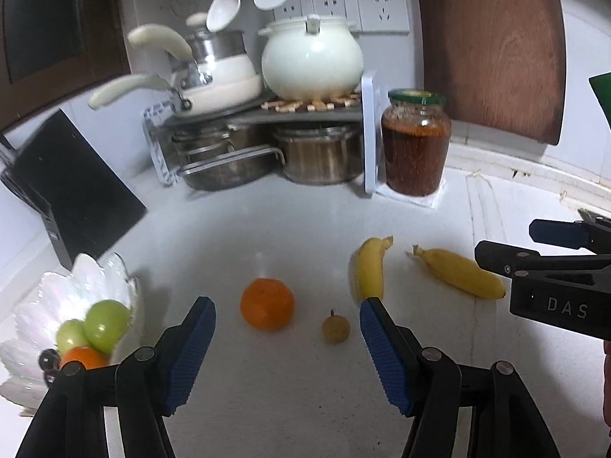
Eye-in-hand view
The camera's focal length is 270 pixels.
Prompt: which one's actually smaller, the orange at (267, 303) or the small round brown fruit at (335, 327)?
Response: The small round brown fruit

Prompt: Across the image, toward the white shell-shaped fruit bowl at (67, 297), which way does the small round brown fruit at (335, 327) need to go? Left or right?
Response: Left

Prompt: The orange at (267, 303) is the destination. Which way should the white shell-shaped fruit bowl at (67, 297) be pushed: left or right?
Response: Right

